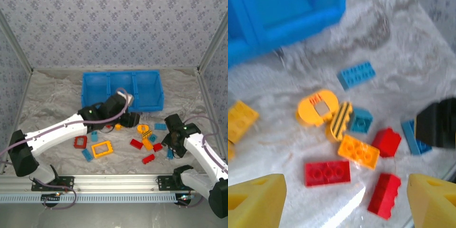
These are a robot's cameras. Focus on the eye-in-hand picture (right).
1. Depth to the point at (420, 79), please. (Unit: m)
Roughly 0.400 meters
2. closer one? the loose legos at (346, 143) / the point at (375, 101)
The loose legos at (346, 143)
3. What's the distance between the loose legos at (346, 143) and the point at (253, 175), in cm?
Roughly 13.4 centimeters
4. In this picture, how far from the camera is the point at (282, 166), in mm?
Roughly 262 millimeters
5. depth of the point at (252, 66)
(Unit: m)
Roughly 0.283 meters
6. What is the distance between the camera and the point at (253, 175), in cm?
Roughly 24.7 centimeters
